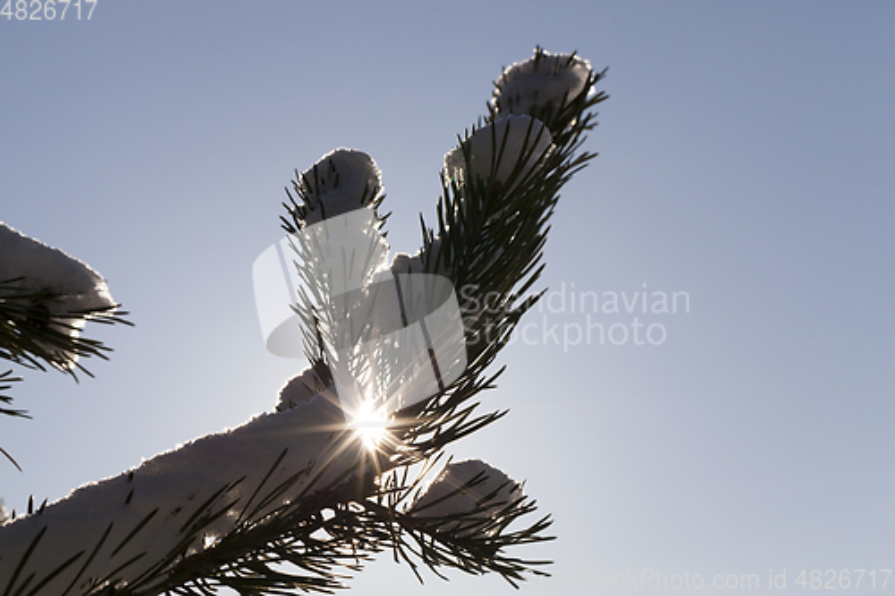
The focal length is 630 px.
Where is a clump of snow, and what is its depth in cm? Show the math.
Position in the image: (468, 496)
Edges: (410, 509), (518, 484)
Apparent size = √((518 − 410)² + (509 − 484)²) = 111 px
Real size ≈ 6.0 cm
Distance from the camera = focal length × real size / apparent size = 630 × 6.0 / 111 = 34.1 cm
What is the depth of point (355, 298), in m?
0.304
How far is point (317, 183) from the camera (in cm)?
32.7
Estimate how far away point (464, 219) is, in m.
0.298
